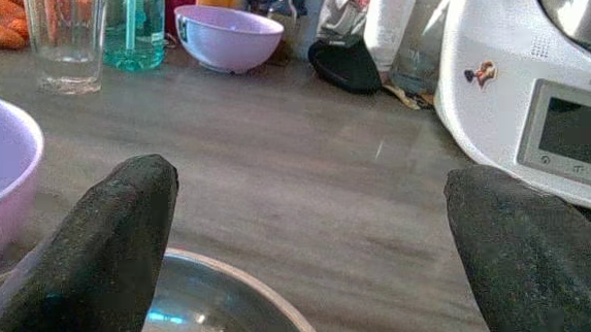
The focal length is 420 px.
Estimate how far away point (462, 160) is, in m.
0.432
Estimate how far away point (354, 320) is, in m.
0.214
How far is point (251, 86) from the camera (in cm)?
51.3
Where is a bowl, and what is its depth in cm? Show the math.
Location: (231, 41)
Edges: (177, 30), (274, 50)
Size in the image = sqrt((274 - 177)^2 + (50 - 30)^2) = 99 px
True size ≈ 12.2 cm
Depth = focal length * true size / size in the image = 420 * 12.2 / 99 = 51.8 cm
